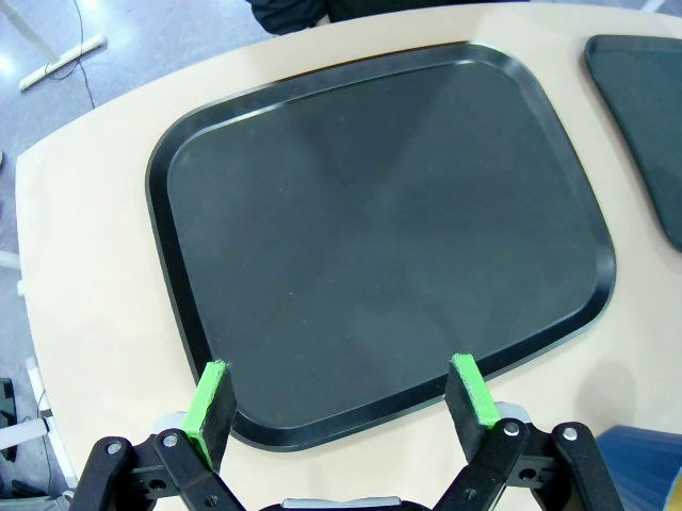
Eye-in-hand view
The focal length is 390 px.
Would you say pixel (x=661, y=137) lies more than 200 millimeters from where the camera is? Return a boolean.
True
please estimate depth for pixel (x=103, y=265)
267 millimeters.
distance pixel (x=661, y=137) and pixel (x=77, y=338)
607 millimeters.
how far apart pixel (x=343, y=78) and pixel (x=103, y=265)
245 millimeters.
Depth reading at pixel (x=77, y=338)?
257 millimeters.
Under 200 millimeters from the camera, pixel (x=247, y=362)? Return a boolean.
False
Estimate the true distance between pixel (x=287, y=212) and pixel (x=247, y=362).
110 millimeters.
